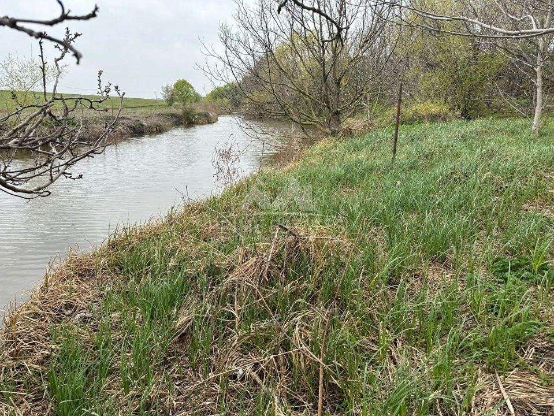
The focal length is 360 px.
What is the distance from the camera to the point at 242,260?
9.39ft

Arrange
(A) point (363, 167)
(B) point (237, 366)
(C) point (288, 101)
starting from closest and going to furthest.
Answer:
(B) point (237, 366)
(A) point (363, 167)
(C) point (288, 101)

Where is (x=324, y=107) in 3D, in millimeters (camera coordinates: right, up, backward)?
(1518, 3172, -11453)

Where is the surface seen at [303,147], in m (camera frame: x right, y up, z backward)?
(0.85, 1.94, -11.60)

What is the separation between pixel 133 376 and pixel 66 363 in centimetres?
44

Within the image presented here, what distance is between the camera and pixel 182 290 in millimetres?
2850

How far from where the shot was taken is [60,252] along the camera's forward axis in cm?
523

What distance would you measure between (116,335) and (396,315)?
1835 millimetres

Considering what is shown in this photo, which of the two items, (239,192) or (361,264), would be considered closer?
(361,264)

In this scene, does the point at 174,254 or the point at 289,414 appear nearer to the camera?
the point at 289,414

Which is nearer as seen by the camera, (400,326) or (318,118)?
(400,326)

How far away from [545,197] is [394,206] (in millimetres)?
1552

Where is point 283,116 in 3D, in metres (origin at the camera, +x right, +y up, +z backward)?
(0.22, 2.87, -11.34)

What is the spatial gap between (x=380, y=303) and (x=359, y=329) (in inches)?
9.4

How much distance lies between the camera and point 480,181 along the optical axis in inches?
165

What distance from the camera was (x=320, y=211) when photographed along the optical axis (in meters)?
3.69

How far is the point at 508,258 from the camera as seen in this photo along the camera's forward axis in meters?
2.63

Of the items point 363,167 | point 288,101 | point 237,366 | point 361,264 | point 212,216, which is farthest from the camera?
point 288,101

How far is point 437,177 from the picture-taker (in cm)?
443

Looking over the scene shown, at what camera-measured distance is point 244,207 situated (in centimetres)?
422

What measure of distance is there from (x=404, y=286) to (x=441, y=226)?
90 centimetres

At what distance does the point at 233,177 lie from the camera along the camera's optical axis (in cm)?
794

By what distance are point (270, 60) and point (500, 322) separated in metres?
9.68
